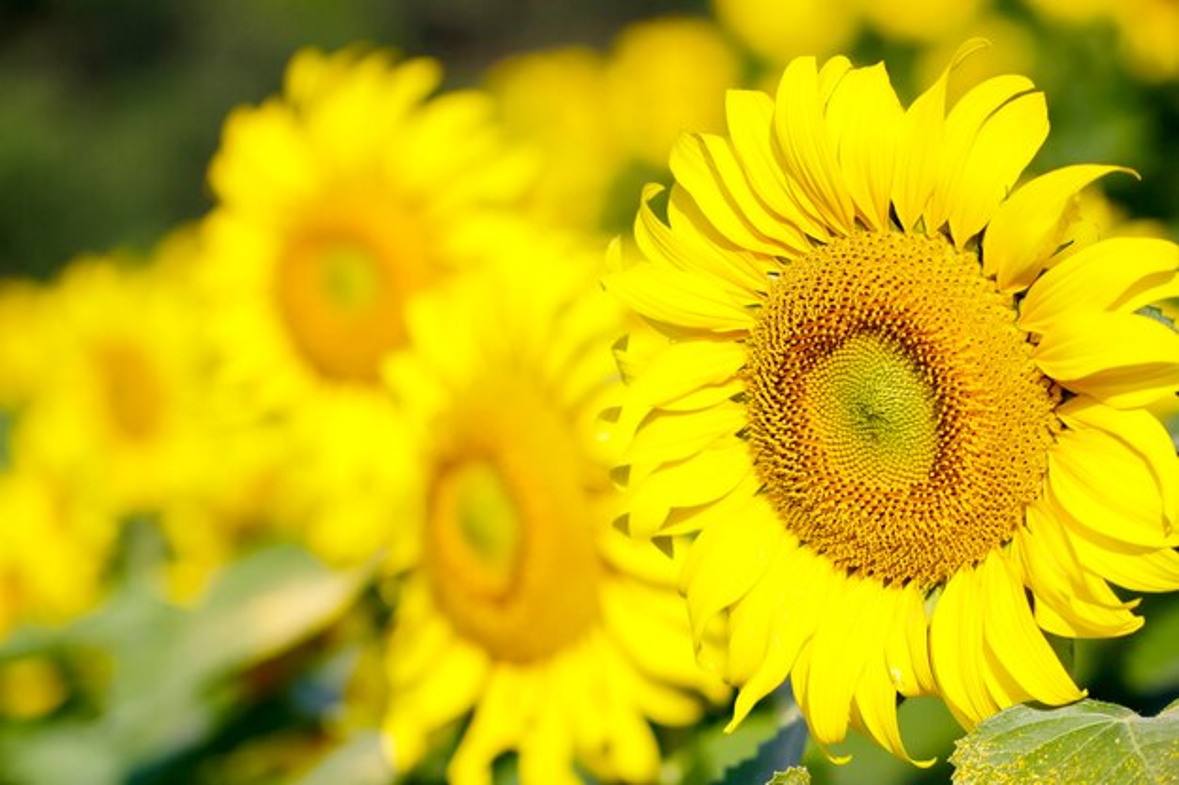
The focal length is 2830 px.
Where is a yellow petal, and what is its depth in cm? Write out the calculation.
Pixel: (923, 145)
Opposite edges: (901, 224), (967, 42)
Size in pixels = √((967 − 901)² + (224 − 42)²) = 194 px
True size ≈ 4.5 cm
Distance = focal length × true size ÷ size in pixels = 2830 × 4.5 ÷ 194 = 65.6 cm
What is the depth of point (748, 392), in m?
0.708
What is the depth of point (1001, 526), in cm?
66.3
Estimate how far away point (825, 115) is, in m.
0.672
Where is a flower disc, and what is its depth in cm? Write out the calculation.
Pixel: (897, 407)
Opposite edges: (848, 238), (942, 576)
Size in pixels = √((942 − 848)² + (576 − 238)²) = 351 px
True size ≈ 8.6 cm
Distance = focal length × true size ÷ size in pixels = 2830 × 8.6 ÷ 351 = 69.3 cm
